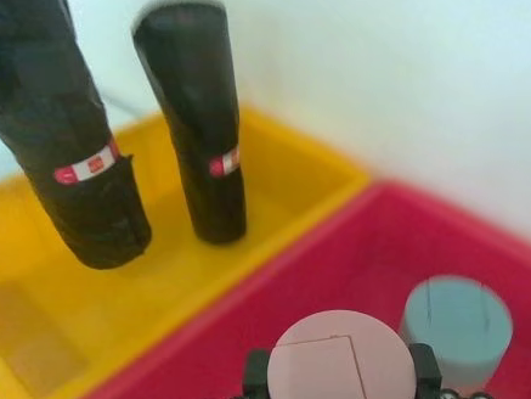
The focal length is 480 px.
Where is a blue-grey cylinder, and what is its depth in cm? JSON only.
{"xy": [456, 321], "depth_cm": 21.6}
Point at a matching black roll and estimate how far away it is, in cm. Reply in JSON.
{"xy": [188, 127], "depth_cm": 28.4}
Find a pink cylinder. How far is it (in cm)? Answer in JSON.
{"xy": [335, 375], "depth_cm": 14.6}
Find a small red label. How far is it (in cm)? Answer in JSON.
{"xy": [94, 167], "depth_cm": 23.0}
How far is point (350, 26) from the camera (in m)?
0.291
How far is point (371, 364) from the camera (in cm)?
14.8
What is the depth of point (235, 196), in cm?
33.2
